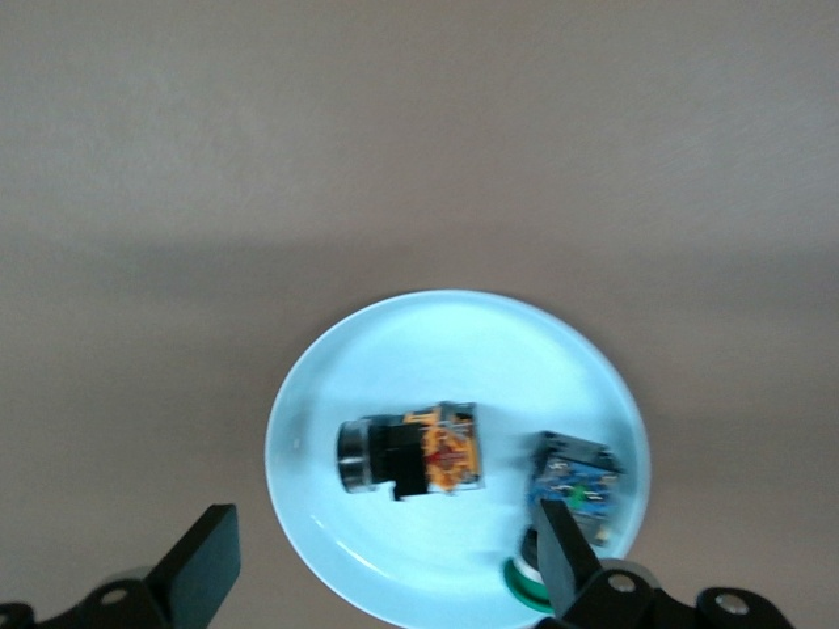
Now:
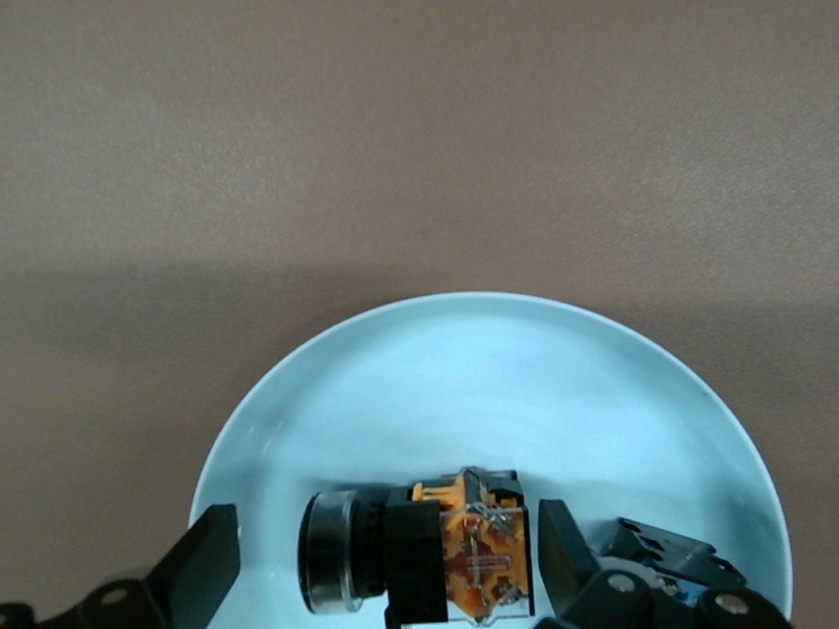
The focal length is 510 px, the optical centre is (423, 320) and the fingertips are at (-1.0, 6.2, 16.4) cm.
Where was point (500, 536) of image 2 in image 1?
[461, 441]
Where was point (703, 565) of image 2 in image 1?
[594, 455]
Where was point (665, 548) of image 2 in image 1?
[570, 446]
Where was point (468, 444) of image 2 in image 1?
[443, 385]
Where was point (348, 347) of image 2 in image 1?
[364, 324]
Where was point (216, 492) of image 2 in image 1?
[284, 415]
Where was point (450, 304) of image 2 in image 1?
[427, 297]
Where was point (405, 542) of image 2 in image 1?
[401, 447]
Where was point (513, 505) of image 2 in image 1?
[469, 421]
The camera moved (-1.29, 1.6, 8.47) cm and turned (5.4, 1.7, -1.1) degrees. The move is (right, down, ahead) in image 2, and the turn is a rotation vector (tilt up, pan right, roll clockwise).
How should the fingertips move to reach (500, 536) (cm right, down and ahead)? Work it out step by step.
Match in image 1: (461, 441)
Lens distortion: small
Corrected for the turn = (461, 441) rotated by (-5.4, -1.7, 1.1) degrees = (444, 493)
Shift in x = 444 - 500 = -56 px
Pixels from centre = 444 - 423 = 21 px
Depth = (focal length * move right - pixels from centre * move ahead) / shift = (510 * (-1.29) - 21 * 8.47) / (-56) = (-657.9 - 177.87) / (-56) = -835.77 / (-56) = 14.9 cm
Right of the camera = (x - centre x) * depth / focal length = (500 - 423) * 14.9 / 510 = 2.2 cm
Down from the camera = (y - centre y) * depth / focal length = (536 - 320) * 14.9 / 510 = 6.3 cm
From the fingertips = (right, down, depth) - fingertips = (2.2, 6.3, 14.9) - (-1.0, 6.2, 16.4) = (3.2, 0.1, -1.5) cm
Would the fingertips close on that exact spot? maybe
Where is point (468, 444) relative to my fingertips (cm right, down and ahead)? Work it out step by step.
Match in image 1: (443, 385)
Lens distortion: small
Corrected for the turn = (443, 385) rotated by (-5.4, -1.7, 1.1) degrees = (426, 435)
Shift in x = 426 - 468 = -42 px
Pixels from centre = 426 - 423 = 3 px
Depth = (focal length * move right - pixels from centre * move ahead) / shift = (510 * (-1.29) - 3 * 8.47) / (-42) = (-657.9 - 25.41) / (-42) = -683.31 / (-42) = 16.3 cm
Right of the camera = (x - centre x) * depth / focal length = (468 - 423) * 16.3 / 510 = 1.4 cm
Down from the camera = (y - centre y) * depth / focal length = (444 - 320) * 16.3 / 510 = 4.0 cm
From the fingertips = (right, down, depth) - fingertips = (1.4, 4.0, 16.3) - (-1.0, 6.2, 16.4) = (2.4, -2.2, -0.1) cm
Would the fingertips close on that exact spot? no
